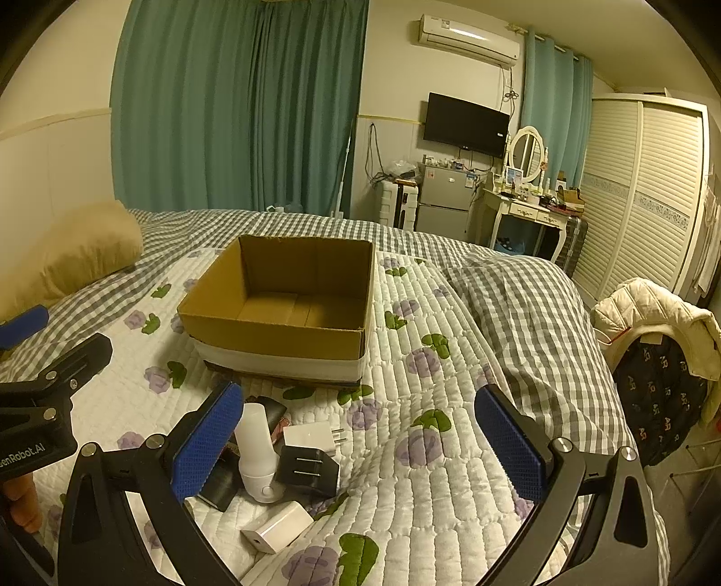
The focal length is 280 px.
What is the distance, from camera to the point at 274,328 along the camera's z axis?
26.7 cm

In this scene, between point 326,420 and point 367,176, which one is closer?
point 326,420

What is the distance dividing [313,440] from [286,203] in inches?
95.74

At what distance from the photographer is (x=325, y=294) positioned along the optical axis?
467 millimetres

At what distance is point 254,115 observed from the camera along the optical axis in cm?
187.8

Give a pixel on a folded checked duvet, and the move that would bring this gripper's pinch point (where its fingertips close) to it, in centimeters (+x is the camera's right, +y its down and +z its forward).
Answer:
[509,306], offset (19.8, -3.2, 20.5)

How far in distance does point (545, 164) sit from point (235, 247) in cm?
266.7

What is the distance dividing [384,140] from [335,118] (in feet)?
1.530

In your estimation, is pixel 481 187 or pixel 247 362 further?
pixel 481 187

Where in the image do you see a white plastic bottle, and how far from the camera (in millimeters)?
(257,455), 204 millimeters

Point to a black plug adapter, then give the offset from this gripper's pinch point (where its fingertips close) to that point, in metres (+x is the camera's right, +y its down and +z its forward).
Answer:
[308, 469], offset (-0.044, 0.104, 0.073)

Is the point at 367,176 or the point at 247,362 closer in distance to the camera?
the point at 247,362

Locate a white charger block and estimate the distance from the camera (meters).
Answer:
(277, 525), 0.164 meters

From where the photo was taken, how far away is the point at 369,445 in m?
0.274

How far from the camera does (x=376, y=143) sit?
2.050 metres

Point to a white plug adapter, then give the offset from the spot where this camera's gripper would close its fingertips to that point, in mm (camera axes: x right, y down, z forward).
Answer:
(311, 437), offset (-53, 106, 139)

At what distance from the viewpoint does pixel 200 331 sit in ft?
0.915

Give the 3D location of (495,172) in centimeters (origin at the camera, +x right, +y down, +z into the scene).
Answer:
(119.5, -115.0, 205.5)

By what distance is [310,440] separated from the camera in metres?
0.266

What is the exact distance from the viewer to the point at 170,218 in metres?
0.684

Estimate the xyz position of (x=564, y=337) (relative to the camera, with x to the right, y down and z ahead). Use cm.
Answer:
(25.4, 4.3, 27.6)

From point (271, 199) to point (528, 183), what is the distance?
2338mm
